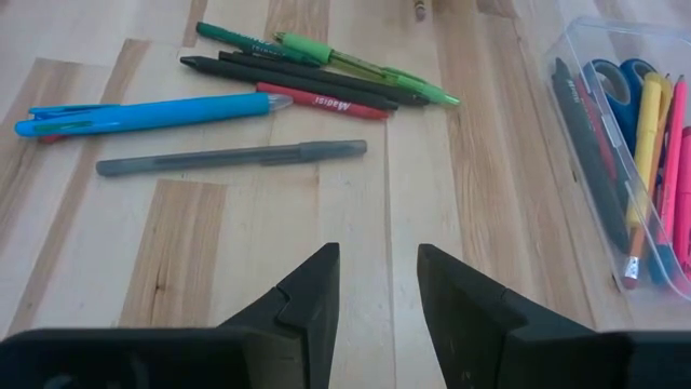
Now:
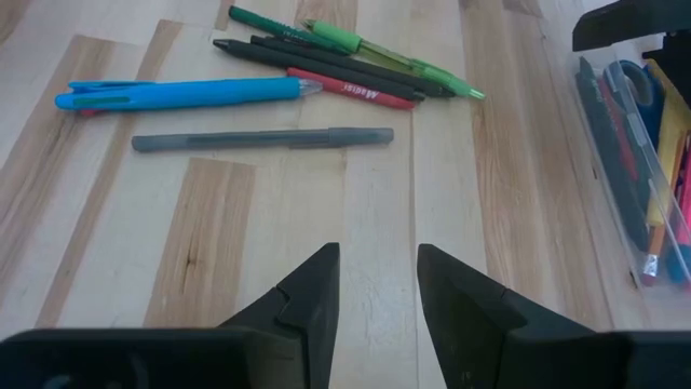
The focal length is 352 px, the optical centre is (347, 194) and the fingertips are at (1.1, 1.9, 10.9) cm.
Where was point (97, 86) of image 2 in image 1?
[60, 111]
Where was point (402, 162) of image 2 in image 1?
[376, 174]
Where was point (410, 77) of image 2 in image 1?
[383, 86]
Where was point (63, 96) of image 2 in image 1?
[23, 123]
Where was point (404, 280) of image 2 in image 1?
[380, 295]
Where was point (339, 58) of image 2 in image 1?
[310, 71]
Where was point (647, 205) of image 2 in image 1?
[626, 207]
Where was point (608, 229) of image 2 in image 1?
[589, 232]
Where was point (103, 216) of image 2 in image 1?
[67, 245]
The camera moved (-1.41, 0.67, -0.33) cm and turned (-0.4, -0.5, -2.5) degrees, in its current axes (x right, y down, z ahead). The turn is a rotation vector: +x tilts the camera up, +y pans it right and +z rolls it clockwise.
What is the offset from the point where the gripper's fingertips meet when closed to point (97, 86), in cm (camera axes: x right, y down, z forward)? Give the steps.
Match in image 1: (60, 111)
Lens distortion: small
With the camera's turn undone = (60, 111) rotated by (0.4, 0.5, 2.5) degrees = (68, 97)
Parallax in x = 68 - 97 = -29 px
Pixels from centre = 68 - 347 = -279 px
Depth = (focal length · move right - pixels from centre · move ahead) / parallax = (352 · (-1.41) - (-279) · (-0.33)) / (-29) = (-496.32 - 92.07) / (-29) = -588.39 / (-29) = 20.3 cm
Right of the camera ≈ -14.6 cm
Down from the camera ≈ -6.3 cm
Offset = (right, down, depth) - fingertips = (-14.6, -6.3, 20.3) - (1.1, 1.9, 10.9) = (-15.7, -8.2, 9.4) cm
Between the fingers? no
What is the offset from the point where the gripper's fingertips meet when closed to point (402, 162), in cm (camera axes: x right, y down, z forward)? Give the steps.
Match in image 1: (376, 174)
Lens distortion: small
With the camera's turn undone = (376, 174) rotated by (0.4, 0.5, 2.5) degrees = (380, 173)
Parallax in x = 380 - 402 = -22 px
Pixels from centre = 380 - 347 = 33 px
Depth = (focal length · move right - pixels from centre · move ahead) / parallax = (352 · (-1.41) - 33 · (-0.33)) / (-22) = (-496.32 - (-10.89)) / (-22) = -485.43 / (-22) = 22.1 cm
Right of the camera = (x - centre x) · depth / focal length = (402 - 347) · 22.1 / 352 = 3.5 cm
Down from the camera = (y - centre y) · depth / focal length = (162 - 194) · 22.1 / 352 = -2.0 cm
Offset = (right, down, depth) - fingertips = (3.5, -2.0, 22.1) - (1.1, 1.9, 10.9) = (2.4, -3.9, 11.2) cm
Between the fingers? no
